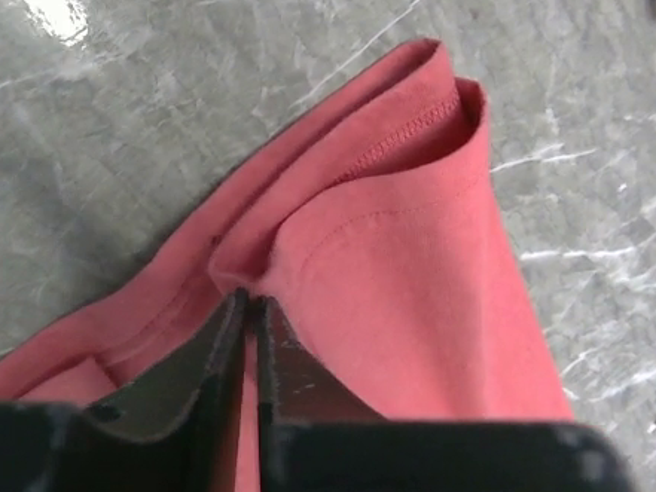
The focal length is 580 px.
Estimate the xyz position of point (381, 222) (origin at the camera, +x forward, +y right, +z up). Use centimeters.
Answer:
(19.3, 1.7, 0.8)

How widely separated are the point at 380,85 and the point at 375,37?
15 millimetres

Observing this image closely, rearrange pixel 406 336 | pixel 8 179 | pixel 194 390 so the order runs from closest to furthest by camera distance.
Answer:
pixel 194 390 < pixel 8 179 < pixel 406 336

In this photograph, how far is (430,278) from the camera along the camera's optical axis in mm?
205

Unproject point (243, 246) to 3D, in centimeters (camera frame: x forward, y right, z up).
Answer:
(17.5, -2.6, 0.0)

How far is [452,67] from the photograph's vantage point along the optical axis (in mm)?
209

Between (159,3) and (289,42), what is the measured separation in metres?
0.040

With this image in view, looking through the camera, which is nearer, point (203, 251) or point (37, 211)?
point (37, 211)

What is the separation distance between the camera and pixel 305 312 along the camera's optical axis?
0.191 metres

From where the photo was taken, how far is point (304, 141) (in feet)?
0.600

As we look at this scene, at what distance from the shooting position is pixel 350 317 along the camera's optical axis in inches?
7.91

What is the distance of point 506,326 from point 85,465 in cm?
23.5

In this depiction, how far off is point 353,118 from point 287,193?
0.031m

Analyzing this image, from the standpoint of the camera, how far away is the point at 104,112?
15.1 centimetres

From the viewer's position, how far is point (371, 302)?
20.3 cm

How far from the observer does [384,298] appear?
20.4 cm

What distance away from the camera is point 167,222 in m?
0.170

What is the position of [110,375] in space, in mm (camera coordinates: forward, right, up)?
(165, -64, -38)

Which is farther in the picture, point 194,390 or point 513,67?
point 513,67

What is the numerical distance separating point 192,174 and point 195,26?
42 millimetres

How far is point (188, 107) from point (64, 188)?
41mm

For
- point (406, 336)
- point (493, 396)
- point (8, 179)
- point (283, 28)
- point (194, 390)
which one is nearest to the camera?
point (194, 390)

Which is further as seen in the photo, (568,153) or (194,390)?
(568,153)
